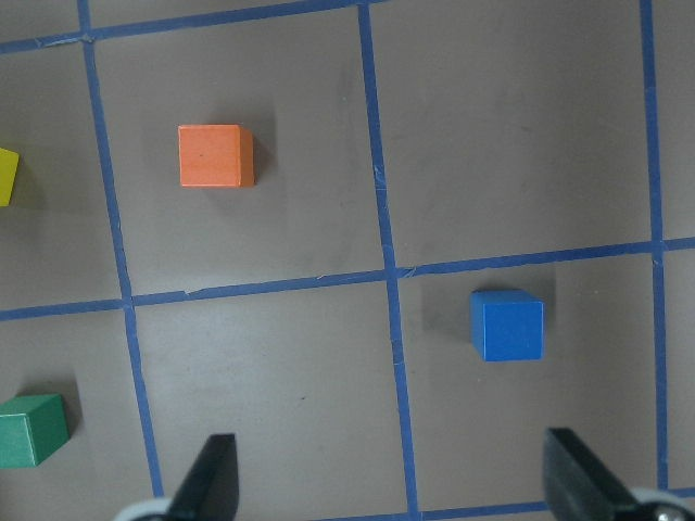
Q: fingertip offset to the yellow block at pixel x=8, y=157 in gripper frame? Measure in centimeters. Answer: left: 31.1, up: 11.6 and forward: 29.1
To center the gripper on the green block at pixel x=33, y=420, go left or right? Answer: left
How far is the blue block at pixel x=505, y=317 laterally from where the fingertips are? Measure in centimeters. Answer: right: 11.3
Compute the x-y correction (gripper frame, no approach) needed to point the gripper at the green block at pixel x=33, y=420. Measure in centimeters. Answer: left: 29.0 and down: 11.3
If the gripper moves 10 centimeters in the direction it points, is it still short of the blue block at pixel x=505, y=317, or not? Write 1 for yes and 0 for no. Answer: 1
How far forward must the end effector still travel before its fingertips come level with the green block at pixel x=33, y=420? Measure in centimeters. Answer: 26.8
